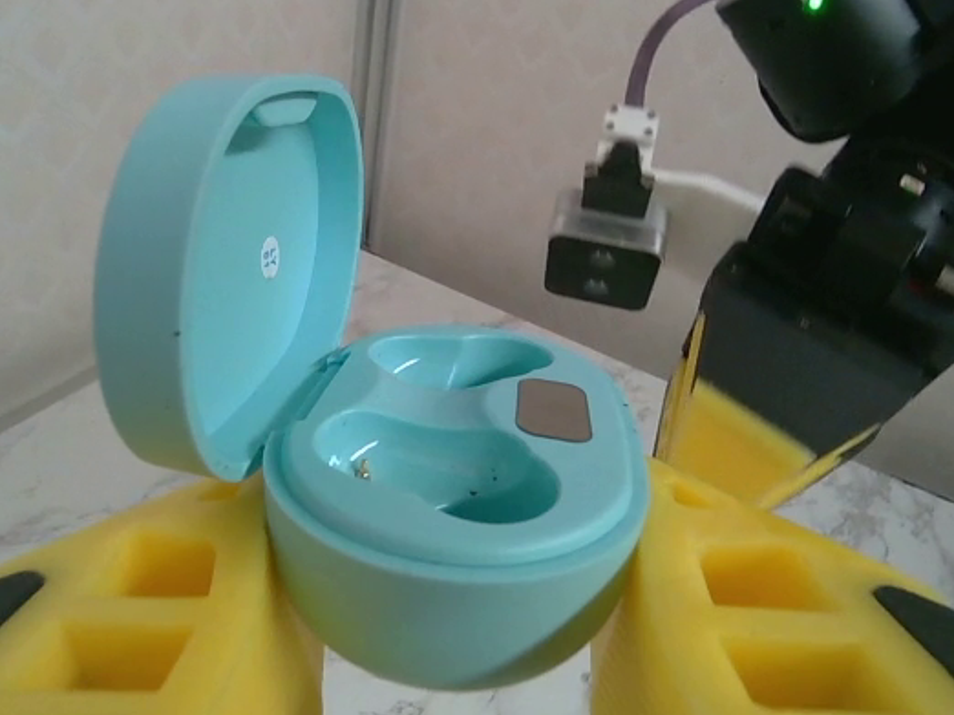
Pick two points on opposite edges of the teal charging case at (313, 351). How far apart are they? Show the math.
Actual size ≈ 5.9 cm
Edges: (128, 150), (582, 644)
Apparent size = √((582 - 128)² + (644 - 150)²) = 671 px
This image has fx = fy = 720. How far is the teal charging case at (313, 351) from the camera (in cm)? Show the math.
Depth = focal length · actual size / apparent size = 720 · 5.9 / 671 = 6.3 cm
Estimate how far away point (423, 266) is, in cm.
90.7
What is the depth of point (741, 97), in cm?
65.3
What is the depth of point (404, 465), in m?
0.076
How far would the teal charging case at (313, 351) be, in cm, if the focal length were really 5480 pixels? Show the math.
Depth = focal length · actual size / apparent size = 5480 · 5.9 / 671 = 48.2 cm
